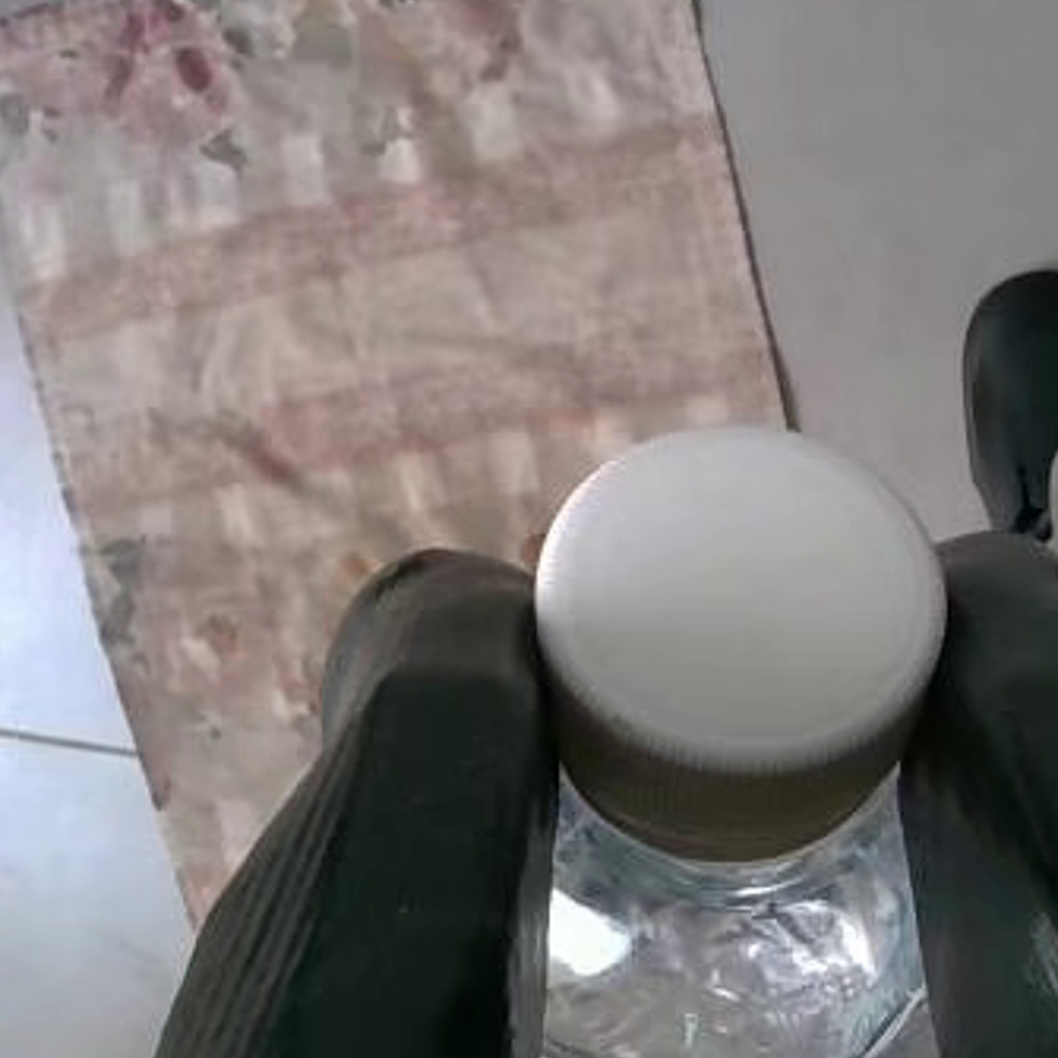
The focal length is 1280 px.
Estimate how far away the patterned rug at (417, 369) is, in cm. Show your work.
True size: about 40.3 cm
Opposite edges: (62, 468), (750, 277)
Size in pixels = sqrt((750 - 62)^2 + (468 - 277)^2) = 714 px
Depth = focal length * true size / size in pixels = 1280 * 40.3 / 714 = 72.2 cm
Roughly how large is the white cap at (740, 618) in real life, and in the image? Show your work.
True size: about 3.0 cm
Opposite edges: (740, 427), (740, 857)
Size in pixels = 857 - 427 = 430 px
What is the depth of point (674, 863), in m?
0.096
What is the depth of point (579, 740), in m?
0.082
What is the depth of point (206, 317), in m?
0.699
